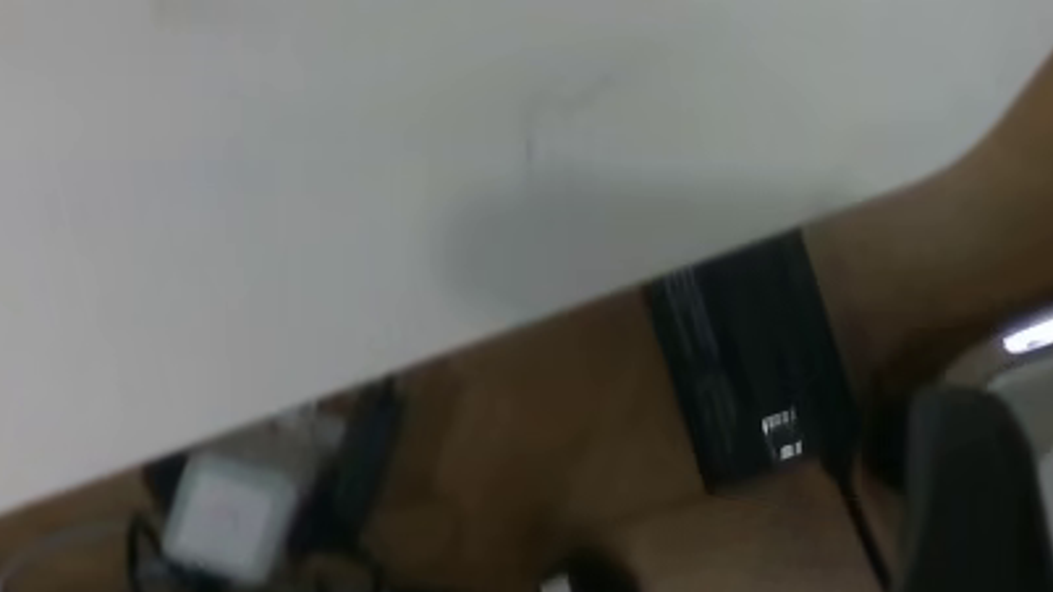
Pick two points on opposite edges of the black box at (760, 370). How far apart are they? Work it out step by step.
True span ≈ 15.5 cm
Edges: (675, 398), (838, 346)
Apparent span = sqrt((838 - 675)^2 + (398 - 346)^2) = 171 px
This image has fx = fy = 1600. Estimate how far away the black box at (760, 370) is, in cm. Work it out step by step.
Depth = focal length * true span / apparent span = 1600 * 15.5 / 171 = 145.0 cm
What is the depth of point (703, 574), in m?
1.48
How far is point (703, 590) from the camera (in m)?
1.48
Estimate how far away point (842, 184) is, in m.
0.37
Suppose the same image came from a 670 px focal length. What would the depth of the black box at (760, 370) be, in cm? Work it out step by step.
Depth = focal length * true span / apparent span = 670 * 15.5 / 171 = 60.7 cm
